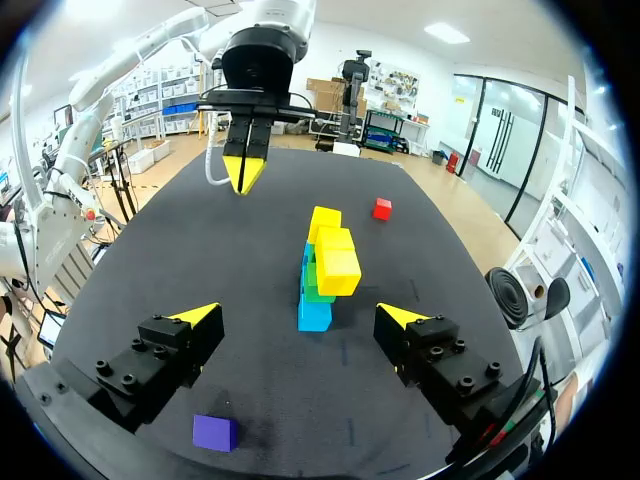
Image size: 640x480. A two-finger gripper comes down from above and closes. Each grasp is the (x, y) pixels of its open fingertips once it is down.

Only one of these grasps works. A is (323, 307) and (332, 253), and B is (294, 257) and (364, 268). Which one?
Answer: B

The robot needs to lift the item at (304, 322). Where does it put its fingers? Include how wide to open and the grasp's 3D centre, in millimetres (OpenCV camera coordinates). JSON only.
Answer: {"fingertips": [[293, 256], [364, 265]], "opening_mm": 73, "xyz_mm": [24, 29, 210]}

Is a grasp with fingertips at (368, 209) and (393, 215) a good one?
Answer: Yes

